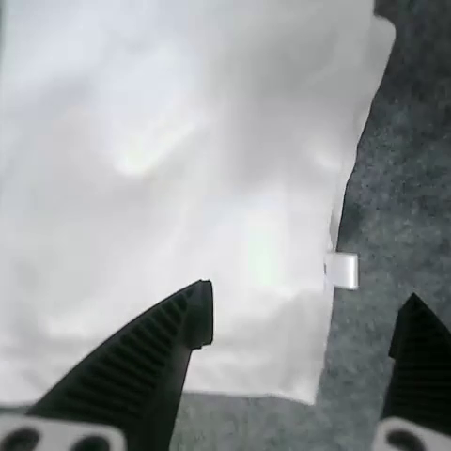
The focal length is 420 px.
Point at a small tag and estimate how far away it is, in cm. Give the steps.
Location: (341, 271)
Edges: (325, 271), (358, 271)
Apparent size = 358 − 325 = 33 px
True size ≈ 1.4 cm
Depth = focal length × true size / apparent size = 420 × 1.4 / 33 = 17.8 cm
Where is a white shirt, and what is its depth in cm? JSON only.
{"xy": [168, 188], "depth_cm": 18.4}
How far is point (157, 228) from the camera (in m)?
0.189
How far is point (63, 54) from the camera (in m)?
0.174
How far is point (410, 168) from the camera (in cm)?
17.2
